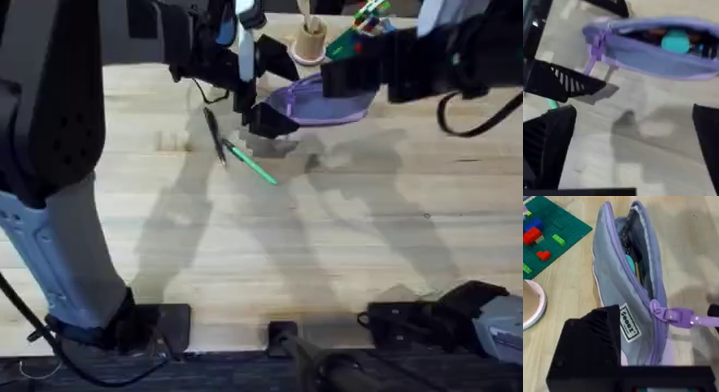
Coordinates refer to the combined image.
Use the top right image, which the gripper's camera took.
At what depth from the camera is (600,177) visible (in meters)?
0.415

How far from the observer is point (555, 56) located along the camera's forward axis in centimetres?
43.8

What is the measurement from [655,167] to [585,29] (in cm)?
23.7

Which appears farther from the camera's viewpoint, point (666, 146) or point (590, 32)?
point (666, 146)

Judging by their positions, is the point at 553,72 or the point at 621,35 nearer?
the point at 553,72

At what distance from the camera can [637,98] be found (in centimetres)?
41.8

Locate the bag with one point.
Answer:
(660, 43)

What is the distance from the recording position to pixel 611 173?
1.358 feet

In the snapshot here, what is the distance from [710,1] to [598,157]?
315mm

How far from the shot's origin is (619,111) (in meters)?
0.420

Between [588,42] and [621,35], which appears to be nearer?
[621,35]

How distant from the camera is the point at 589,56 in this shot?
43.2 centimetres

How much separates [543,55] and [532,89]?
6.18 inches

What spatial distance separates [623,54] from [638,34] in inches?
1.57

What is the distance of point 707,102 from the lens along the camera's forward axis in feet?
1.329

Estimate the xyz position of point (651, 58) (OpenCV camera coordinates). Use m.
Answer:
(0.044, -0.056, 0.360)

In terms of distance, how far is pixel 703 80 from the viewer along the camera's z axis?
408 mm

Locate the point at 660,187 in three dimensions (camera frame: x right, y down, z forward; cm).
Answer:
(6.2, 14.0, 40.4)
